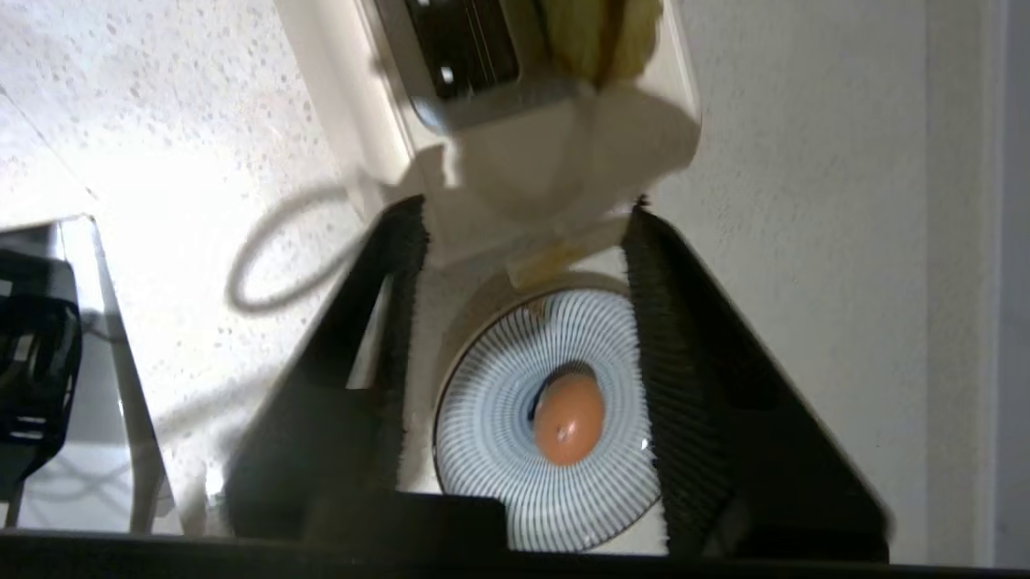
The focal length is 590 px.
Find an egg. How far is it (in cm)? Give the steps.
Position in the image: (570, 408)
Opposite edges: (568, 373), (568, 465)
Apparent span = 465 - 373 = 92 px
Actual span: about 5.7 cm
Distance = focal length * actual span / apparent span = 590 * 5.7 / 92 = 36.6 cm
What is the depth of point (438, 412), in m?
0.355
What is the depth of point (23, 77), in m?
0.288
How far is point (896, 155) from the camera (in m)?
0.472
